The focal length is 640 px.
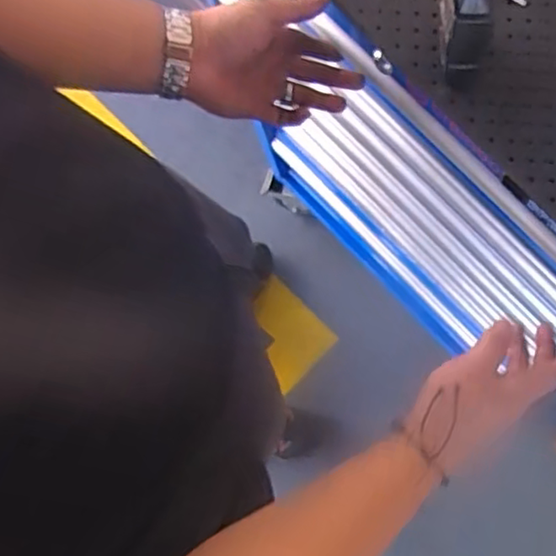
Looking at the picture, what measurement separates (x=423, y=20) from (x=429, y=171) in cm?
16.1

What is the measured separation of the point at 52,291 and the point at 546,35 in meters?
0.475

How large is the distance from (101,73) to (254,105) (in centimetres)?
12.5

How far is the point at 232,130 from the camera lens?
1.594m

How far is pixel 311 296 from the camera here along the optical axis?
1521mm

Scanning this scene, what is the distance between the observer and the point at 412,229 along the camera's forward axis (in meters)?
0.873

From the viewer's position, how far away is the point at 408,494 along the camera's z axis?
0.417 metres

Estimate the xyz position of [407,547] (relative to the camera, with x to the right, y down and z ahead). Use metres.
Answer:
(0.288, 0.583, 1.329)

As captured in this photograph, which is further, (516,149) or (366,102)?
(366,102)

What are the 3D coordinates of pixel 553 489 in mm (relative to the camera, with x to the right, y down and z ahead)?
(602, 460, 1276)

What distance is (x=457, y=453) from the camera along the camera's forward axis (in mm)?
428

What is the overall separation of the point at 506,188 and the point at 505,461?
3.270 ft

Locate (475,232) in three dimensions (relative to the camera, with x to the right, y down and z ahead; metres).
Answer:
(0.216, -0.049, 0.655)

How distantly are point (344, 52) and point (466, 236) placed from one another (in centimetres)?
23.7

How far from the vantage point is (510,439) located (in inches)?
52.52

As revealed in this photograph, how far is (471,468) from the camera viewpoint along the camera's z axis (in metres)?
1.341

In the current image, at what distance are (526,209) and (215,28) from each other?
29.1 centimetres

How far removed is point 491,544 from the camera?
1.280 m

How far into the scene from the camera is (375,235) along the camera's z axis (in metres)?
1.118
